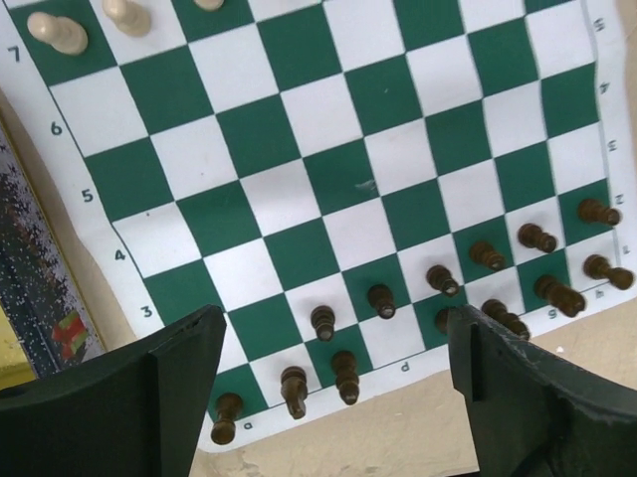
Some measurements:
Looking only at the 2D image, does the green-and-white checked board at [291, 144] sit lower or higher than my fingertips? Higher
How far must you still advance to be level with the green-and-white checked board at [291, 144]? Approximately 12.2 cm
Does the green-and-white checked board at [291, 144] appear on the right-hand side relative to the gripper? No
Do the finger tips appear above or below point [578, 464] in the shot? Above
